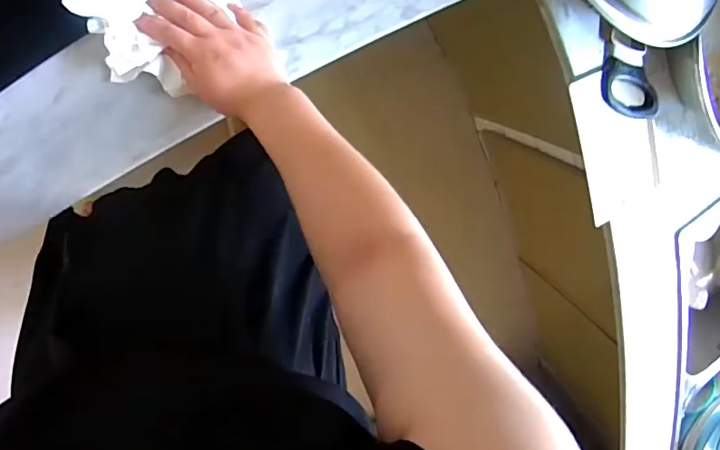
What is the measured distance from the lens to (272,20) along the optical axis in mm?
542

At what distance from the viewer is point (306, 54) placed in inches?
22.34

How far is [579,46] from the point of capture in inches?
25.82

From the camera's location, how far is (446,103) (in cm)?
155.0

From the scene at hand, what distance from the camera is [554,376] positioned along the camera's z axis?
174.0 centimetres

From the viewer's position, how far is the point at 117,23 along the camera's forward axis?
480mm

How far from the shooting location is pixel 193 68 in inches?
19.99

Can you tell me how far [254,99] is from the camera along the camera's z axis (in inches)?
19.75
